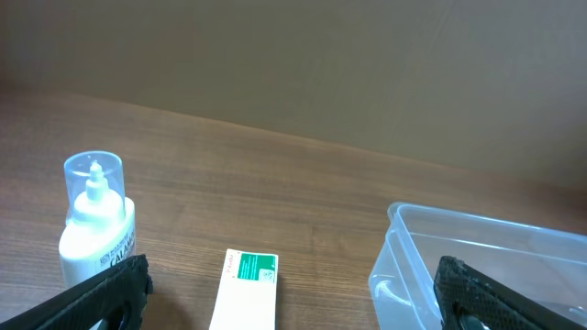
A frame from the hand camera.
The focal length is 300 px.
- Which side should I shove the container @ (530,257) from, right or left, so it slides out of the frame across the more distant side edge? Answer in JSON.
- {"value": "right"}
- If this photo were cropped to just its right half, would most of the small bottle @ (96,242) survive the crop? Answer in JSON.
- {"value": "no"}
